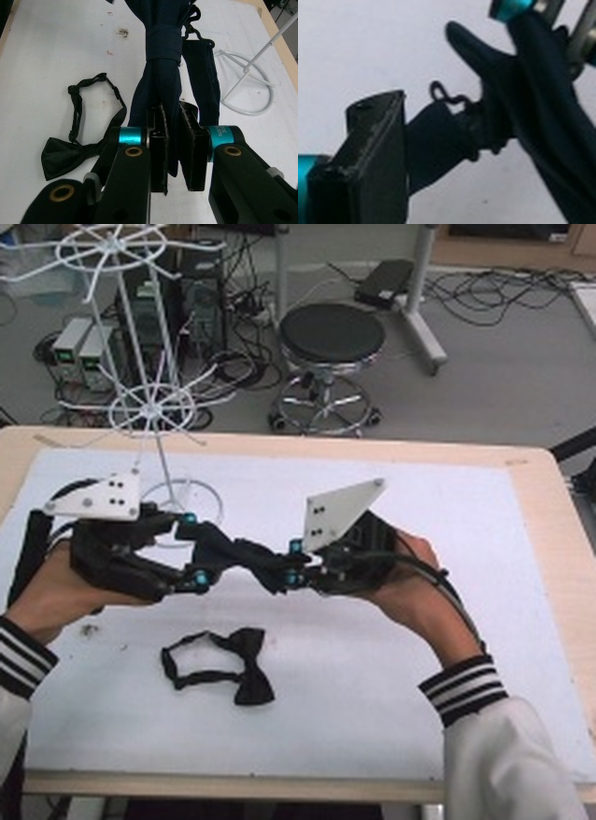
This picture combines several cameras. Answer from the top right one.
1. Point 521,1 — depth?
Maybe 17 cm.
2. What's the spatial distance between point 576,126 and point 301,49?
Best guess: 37 cm.
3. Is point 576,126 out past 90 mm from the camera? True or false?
True.
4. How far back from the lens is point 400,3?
Somewhere near 53 cm.
